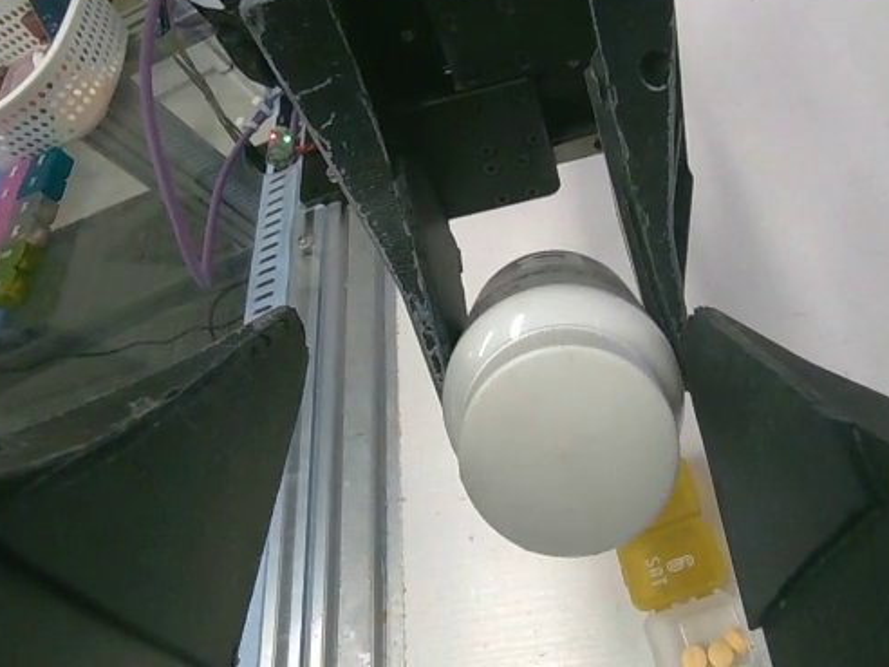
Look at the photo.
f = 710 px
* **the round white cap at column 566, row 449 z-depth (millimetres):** 121
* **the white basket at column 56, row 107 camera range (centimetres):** 70
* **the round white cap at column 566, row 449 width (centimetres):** 4
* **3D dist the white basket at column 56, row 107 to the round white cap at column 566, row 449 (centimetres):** 76
